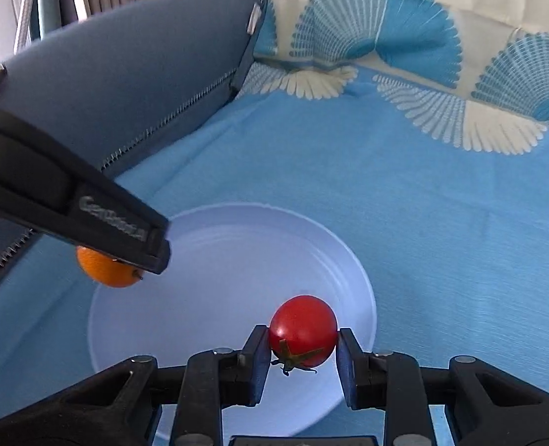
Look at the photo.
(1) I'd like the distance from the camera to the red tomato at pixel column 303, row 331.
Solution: I'd estimate 12.8 cm.
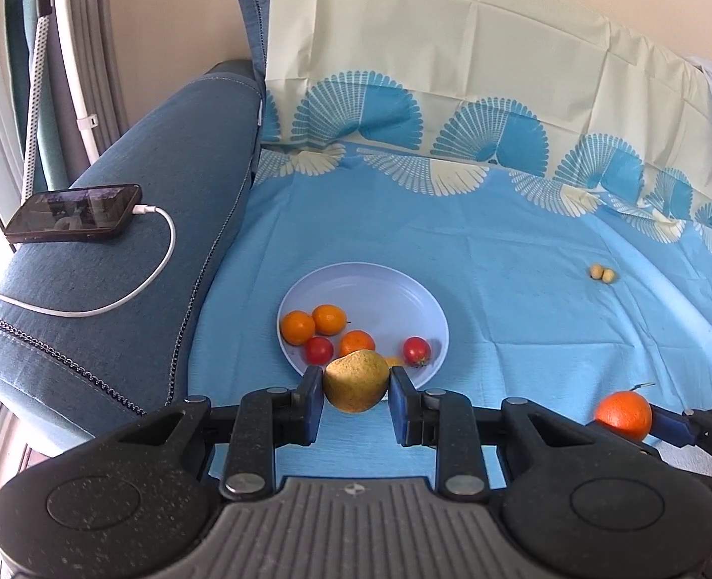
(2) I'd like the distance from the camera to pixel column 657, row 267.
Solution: I'd estimate 59.3 cm.
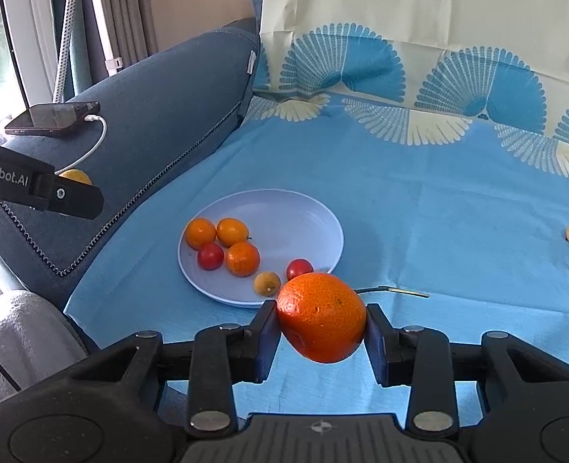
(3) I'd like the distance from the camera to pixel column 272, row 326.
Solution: I'd estimate 12.0 cm.
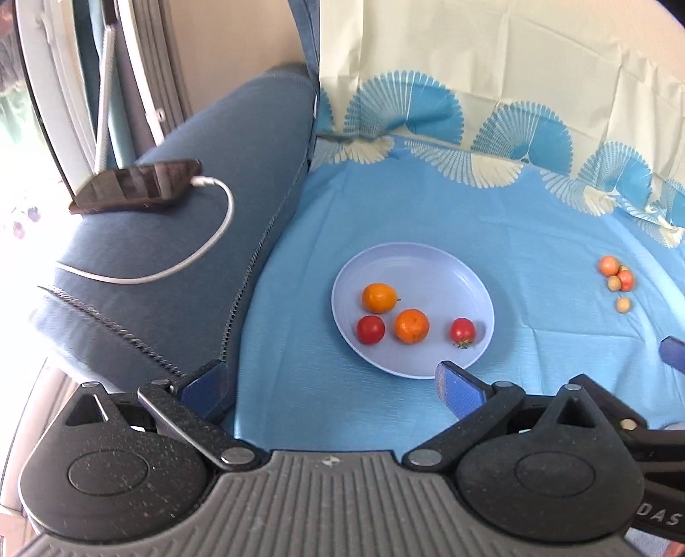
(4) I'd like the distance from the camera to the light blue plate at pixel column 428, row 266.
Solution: I'd estimate 41.6 cm.
